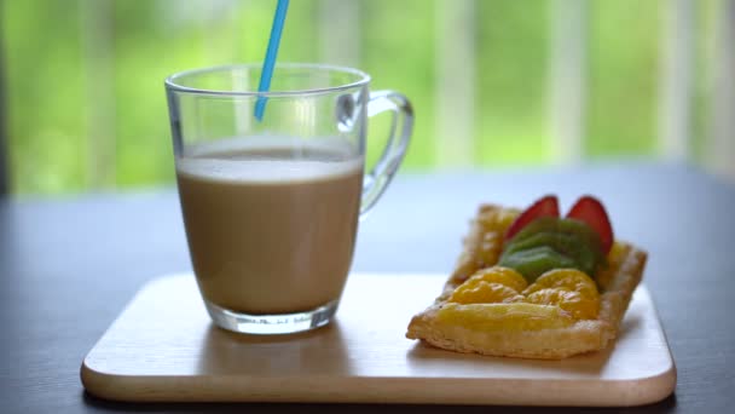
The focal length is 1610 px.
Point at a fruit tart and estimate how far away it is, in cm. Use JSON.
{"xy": [534, 283], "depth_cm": 67.5}
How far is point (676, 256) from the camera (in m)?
0.844
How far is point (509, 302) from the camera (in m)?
0.655
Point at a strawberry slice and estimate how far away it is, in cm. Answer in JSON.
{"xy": [594, 219], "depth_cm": 72.3}
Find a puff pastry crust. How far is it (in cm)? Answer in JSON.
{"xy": [530, 340], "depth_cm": 63.0}
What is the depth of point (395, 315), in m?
0.703
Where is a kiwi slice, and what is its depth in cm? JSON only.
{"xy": [562, 247], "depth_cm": 70.6}
